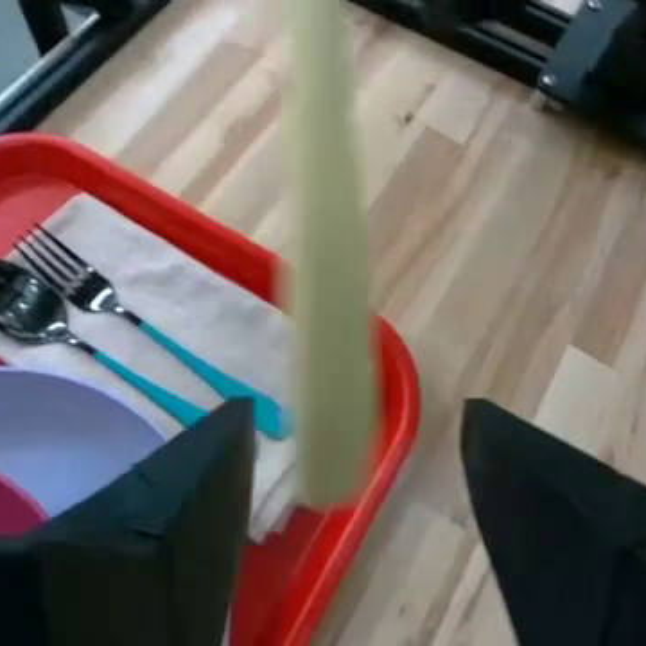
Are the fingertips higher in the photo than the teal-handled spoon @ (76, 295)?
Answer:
No.
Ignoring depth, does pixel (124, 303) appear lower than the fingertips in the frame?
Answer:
No.
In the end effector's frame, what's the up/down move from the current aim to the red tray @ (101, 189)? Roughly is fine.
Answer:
Looking through the wrist camera, the vertical separation between the gripper's forward line and the red tray @ (101, 189) is 0.01 m up.
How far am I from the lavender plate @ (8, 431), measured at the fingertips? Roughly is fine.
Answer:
The straight-line distance between the gripper tips and the lavender plate @ (8, 431) is 0.29 m.
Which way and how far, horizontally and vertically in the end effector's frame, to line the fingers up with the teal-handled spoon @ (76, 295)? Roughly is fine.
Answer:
To line the gripper up with the teal-handled spoon @ (76, 295) in its own frame, it should move 0.16 m to the left and 0.05 m down.
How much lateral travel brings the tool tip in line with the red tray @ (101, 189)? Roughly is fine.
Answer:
Centering the tool tip on the red tray @ (101, 189) calls for a sideways translation of 0.16 m to the left.
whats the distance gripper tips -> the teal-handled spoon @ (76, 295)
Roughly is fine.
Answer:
Measured at the fingertips, my distance to the teal-handled spoon @ (76, 295) is 0.31 m.
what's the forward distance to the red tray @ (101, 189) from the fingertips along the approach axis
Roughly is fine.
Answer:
The along-axis distance from the fingertips to the red tray @ (101, 189) works out to 0.31 m.
